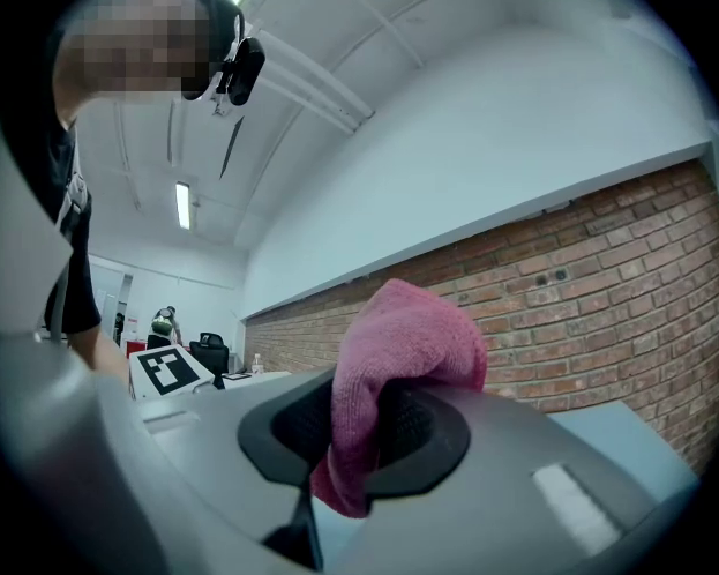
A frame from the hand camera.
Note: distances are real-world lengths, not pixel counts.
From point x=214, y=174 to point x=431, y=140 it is 10.1 ft.
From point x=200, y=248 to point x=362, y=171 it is 14.4 ft.
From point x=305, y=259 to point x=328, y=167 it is 3.1 ft.
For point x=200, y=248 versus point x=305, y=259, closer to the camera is point x=305, y=259.
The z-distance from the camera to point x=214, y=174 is 6.3 ft.
